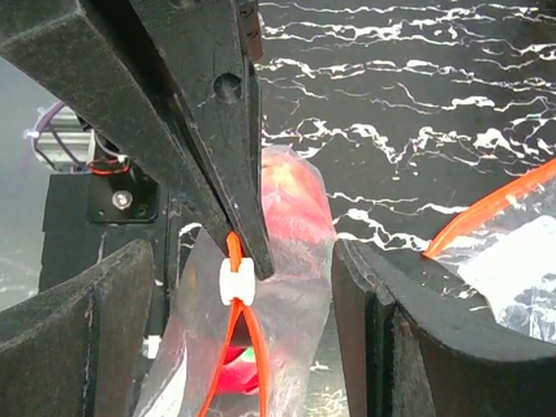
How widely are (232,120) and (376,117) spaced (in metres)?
0.47

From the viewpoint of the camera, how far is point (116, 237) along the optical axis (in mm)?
507

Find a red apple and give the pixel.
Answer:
[289,192]

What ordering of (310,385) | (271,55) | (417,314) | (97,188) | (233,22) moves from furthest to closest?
(271,55) → (97,188) → (310,385) → (233,22) → (417,314)

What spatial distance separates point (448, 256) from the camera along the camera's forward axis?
0.53 m

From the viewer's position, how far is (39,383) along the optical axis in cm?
7.0

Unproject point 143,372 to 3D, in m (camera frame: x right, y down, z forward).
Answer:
(-0.119, 0.145, 0.457)

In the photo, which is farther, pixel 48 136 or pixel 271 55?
pixel 271 55

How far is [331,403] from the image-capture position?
46.1cm

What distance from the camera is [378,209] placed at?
544 millimetres

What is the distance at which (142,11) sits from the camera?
10.9 centimetres

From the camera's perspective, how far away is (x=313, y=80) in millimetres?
607

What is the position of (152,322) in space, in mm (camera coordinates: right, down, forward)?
(-117, 106, 479)

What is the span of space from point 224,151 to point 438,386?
0.10 m

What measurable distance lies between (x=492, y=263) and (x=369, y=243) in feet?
0.42

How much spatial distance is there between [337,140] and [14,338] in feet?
1.71

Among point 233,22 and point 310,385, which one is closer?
point 233,22

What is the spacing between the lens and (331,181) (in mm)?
553
